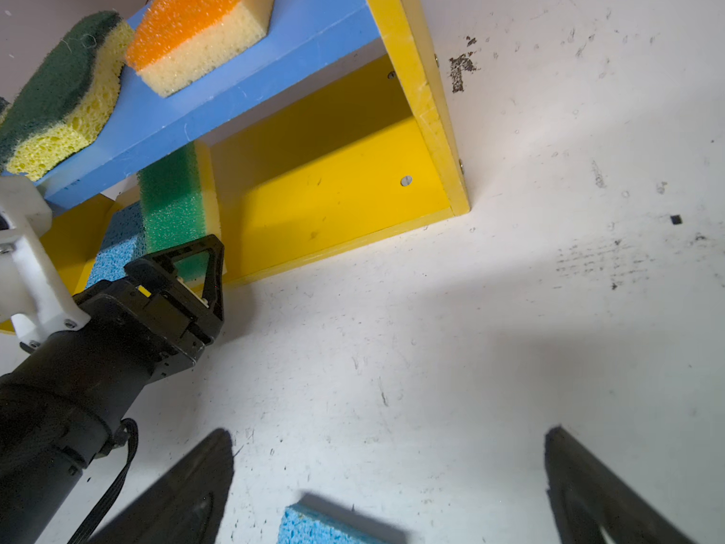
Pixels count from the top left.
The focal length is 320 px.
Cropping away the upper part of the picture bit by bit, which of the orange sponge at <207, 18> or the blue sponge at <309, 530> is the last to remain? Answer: the blue sponge
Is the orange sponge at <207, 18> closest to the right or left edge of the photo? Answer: left
